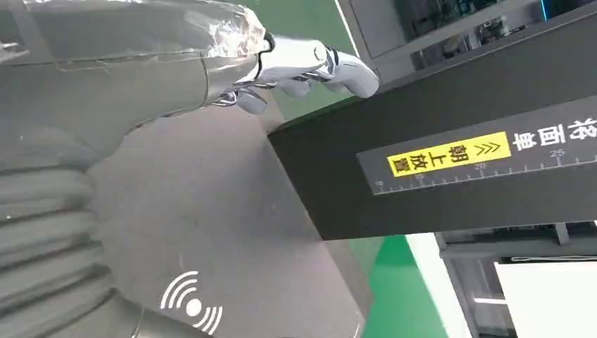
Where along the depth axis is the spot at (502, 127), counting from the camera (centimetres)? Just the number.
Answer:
20.2
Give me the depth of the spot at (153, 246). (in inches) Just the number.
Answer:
7.8
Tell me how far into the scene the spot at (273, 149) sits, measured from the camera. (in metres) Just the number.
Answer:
0.311
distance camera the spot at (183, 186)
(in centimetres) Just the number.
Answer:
22.2
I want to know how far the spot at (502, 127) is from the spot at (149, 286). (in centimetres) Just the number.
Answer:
25.5
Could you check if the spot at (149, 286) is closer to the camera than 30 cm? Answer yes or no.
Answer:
yes
